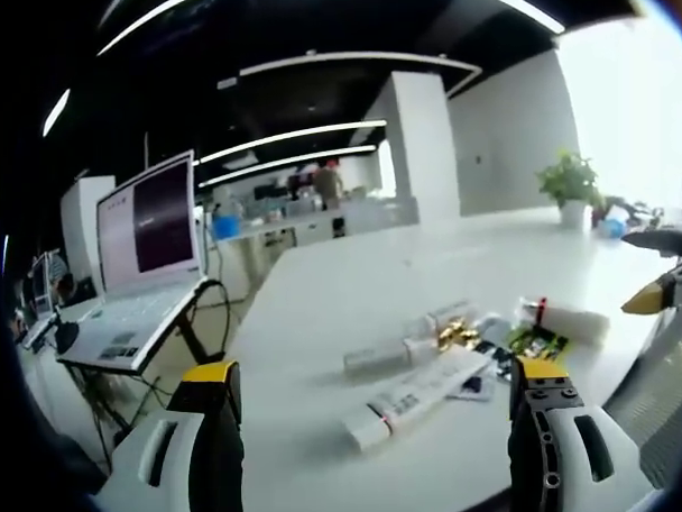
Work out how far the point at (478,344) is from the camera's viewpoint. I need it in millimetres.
270 millimetres.
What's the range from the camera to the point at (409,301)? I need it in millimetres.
446 millimetres.
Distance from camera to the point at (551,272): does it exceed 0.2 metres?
Yep.
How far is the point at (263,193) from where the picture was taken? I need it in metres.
5.214 metres.
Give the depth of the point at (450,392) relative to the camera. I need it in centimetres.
20.6 centimetres.
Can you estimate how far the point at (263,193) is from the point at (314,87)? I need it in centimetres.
303.0 centimetres.
